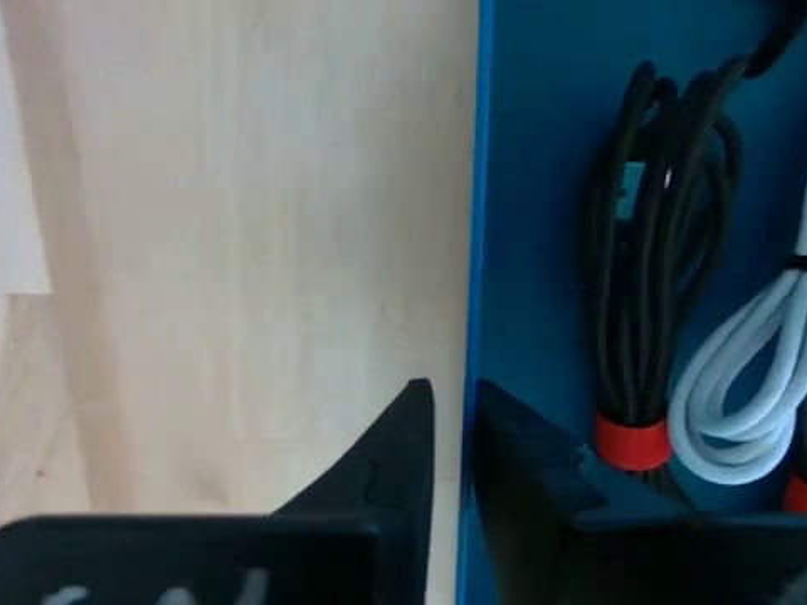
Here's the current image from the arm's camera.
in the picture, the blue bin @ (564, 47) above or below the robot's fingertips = above
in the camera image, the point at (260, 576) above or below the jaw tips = below
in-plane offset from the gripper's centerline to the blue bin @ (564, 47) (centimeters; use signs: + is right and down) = 2.9, -6.8
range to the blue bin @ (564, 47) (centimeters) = 13.4
